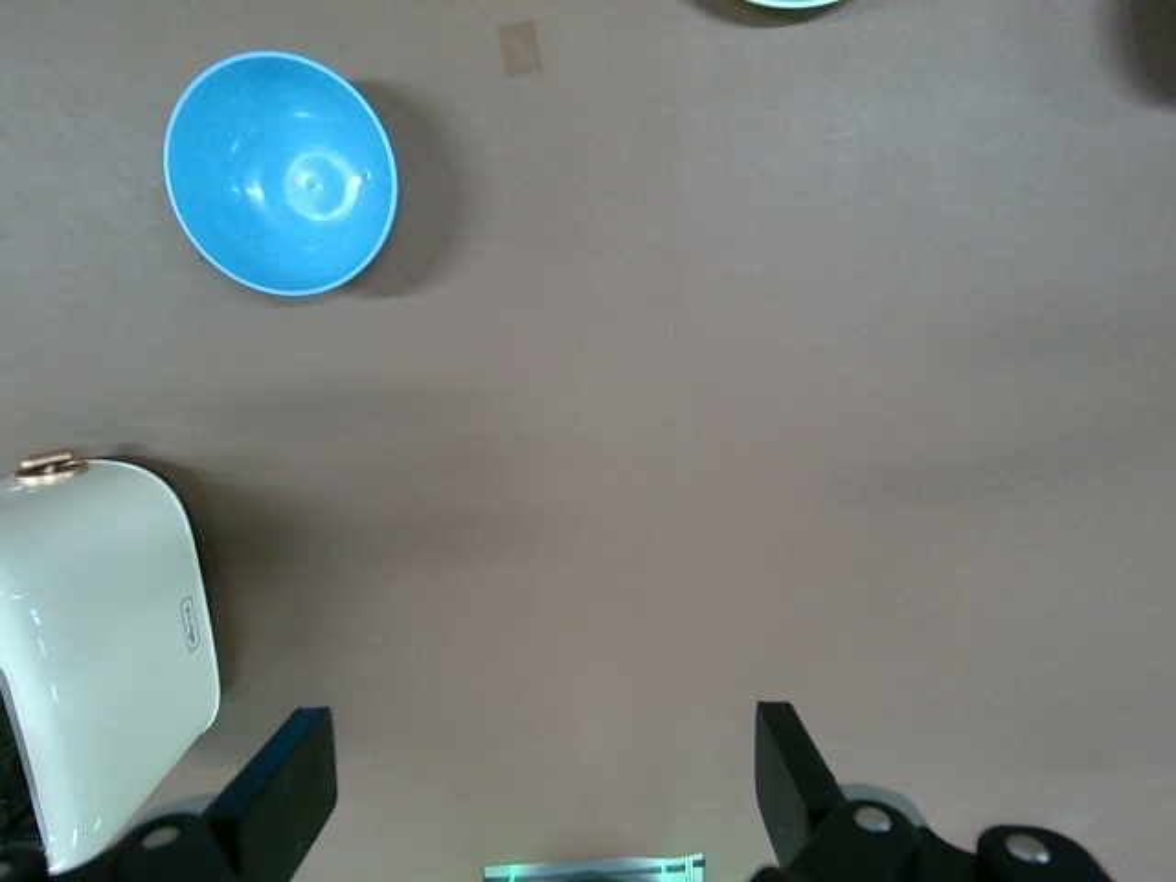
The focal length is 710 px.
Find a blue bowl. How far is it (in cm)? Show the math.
Location: (280, 164)
Edges: (201, 252), (359, 94)
Span in the image = sqrt((359 - 201)^2 + (252 - 94)^2) = 223 px
True span: about 13.5 cm
Distance = focal length * true span / span in the image = 710 * 13.5 / 223 = 43.0 cm
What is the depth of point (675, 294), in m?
0.487
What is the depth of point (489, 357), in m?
0.498
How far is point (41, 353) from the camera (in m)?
0.493
